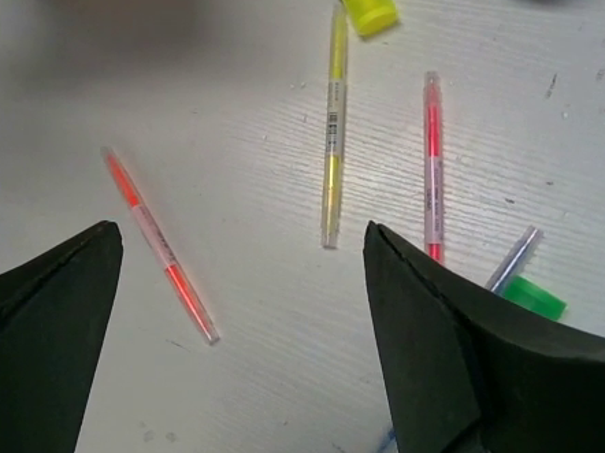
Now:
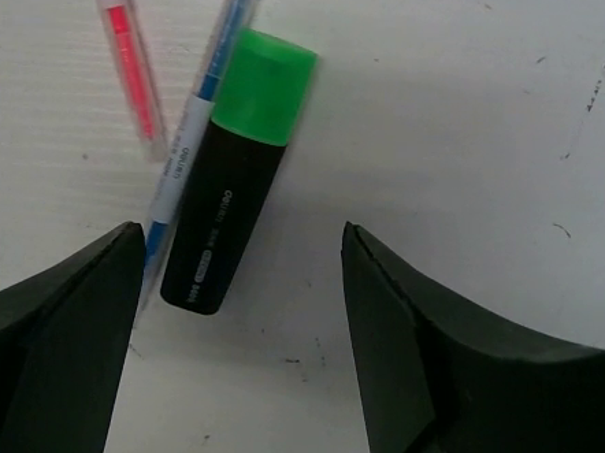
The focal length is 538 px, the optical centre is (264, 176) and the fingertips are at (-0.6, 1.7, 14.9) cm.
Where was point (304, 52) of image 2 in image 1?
[558, 300]
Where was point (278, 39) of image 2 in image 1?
[540, 288]
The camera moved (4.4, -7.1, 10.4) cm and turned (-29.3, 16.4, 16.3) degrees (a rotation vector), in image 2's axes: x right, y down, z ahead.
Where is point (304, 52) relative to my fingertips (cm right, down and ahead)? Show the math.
Match in image 1: (558, 300)
Lens distortion: small
Corrected for the turn = (558, 300) rotated by (29.3, -16.4, -16.3) degrees = (371, -41)
Shift in y = -41 − 52 = -93 px
Pixels from centre = -41 − 176 = -217 px
Depth = (focal length × move down − pixels from centre × move ahead) / shift = (538 × (-7.1) − (-217) × 10.4) / (-93) = (-3819.8 − (-2256.8)) / (-93) = -1563 / (-93) = 16.8 cm
Right of the camera = (x − centre x) × depth / focal length = (304 − 264) × 16.8 / 538 = 1.2 cm
Down from the camera = (y − centre y) × depth / focal length = (52 − 176) × 16.8 / 538 = -3.9 cm
Offset = (right, down, depth) − fingertips = (1.2, -3.9, 16.8) − (-0.6, 1.7, 14.9) = (1.8, -5.6, 1.9) cm
Is that point where the fingertips would close? no
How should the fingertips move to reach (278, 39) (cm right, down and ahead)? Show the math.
Match in image 1: (540, 288)
Lens distortion: small
Corrected for the turn = (540, 288) rotated by (29.3, -16.4, -16.3) degrees = (355, -49)
Shift in y = -49 − 39 = -88 px
Pixels from centre = -49 − 176 = -225 px
Depth = (focal length × move down − pixels from centre × move ahead) / shift = (538 × (-7.1) − (-225) × 10.4) / (-88) = (-3819.8 − (-2340)) / (-88) = -1479.8 / (-88) = 16.8 cm
Right of the camera = (x − centre x) × depth / focal length = (278 − 264) × 16.8 / 538 = 0.4 cm
Down from the camera = (y − centre y) × depth / focal length = (39 − 176) × 16.8 / 538 = -4.3 cm
Offset = (right, down, depth) − fingertips = (0.4, -4.3, 16.8) − (-0.6, 1.7, 14.9) = (1.0, -6.0, 1.9) cm
Is that point where the fingertips would close? no
